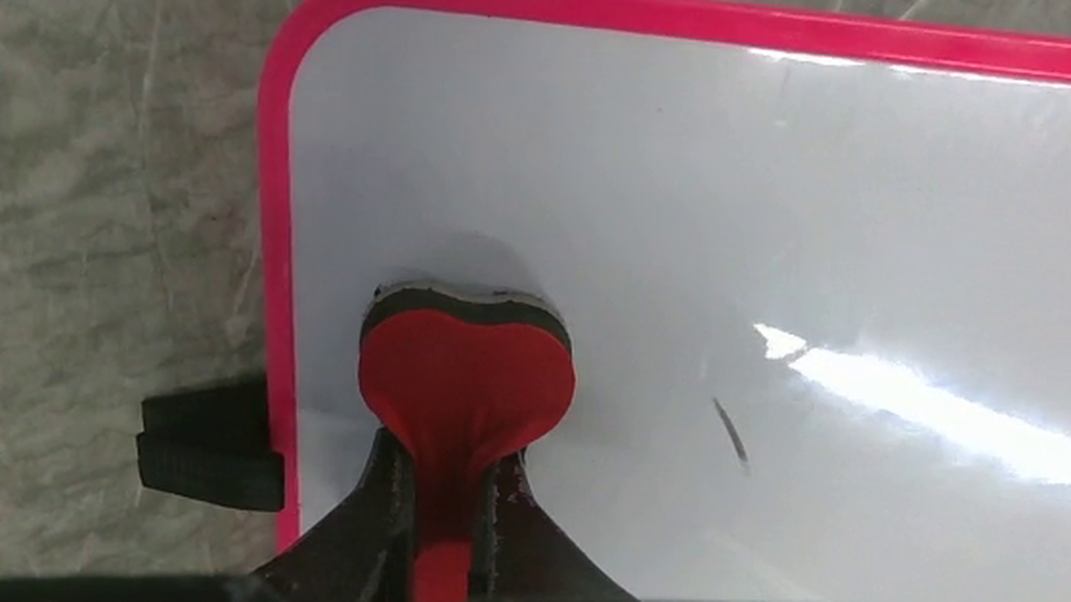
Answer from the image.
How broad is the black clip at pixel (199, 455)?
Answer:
0.027 m
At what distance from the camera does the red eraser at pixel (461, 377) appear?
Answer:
0.125 m
